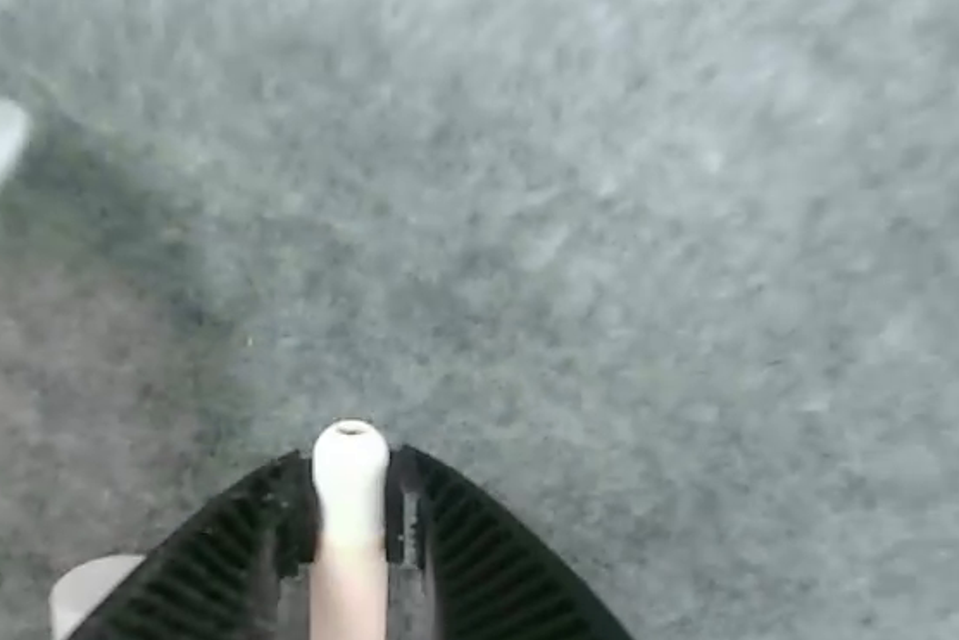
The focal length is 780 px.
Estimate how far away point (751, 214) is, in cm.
11.7
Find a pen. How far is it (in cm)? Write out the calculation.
Pixel: (349, 556)
Endpoints: (311, 608), (385, 608)
Size in pixels = 385 - 311 = 74 px
Physical size ≈ 1.2 cm
Depth = focal length * physical size / size in pixels = 780 * 1.2 / 74 = 12.6 cm
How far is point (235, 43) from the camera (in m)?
0.11
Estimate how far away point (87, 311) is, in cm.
12.3
